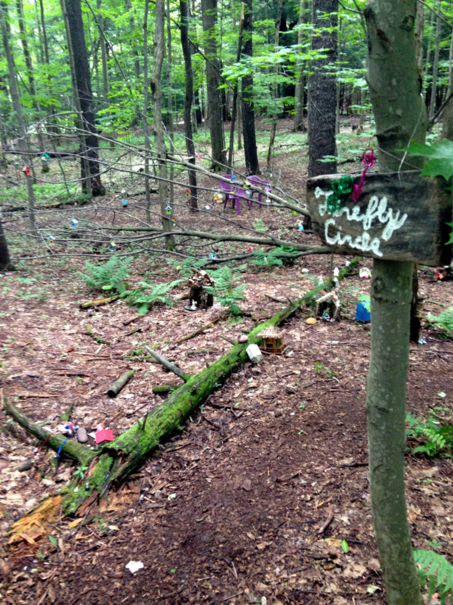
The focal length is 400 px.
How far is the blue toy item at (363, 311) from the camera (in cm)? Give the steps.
Edge pixels: (362, 302), (362, 322)
Actual span ≈ 25.7 cm
Apparent span = 322 - 302 = 20 px
Distance = focal length * actual span / apparent span = 400 * 25.7 / 20 = 514.0 cm
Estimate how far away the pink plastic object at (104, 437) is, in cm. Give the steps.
Edge pixels: (94, 437), (114, 437)
Actual span ≈ 16.5 cm
Apparent span = 114 - 94 = 20 px
Distance = focal length * actual span / apparent span = 400 * 16.5 / 20 = 330.0 cm
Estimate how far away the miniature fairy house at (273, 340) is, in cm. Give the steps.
Edge pixels: (271, 326), (271, 354)
Actual span ≈ 30.9 cm
Apparent span = 354 - 326 = 28 px
Distance = focal length * actual span / apparent span = 400 * 30.9 / 28 = 441.4 cm
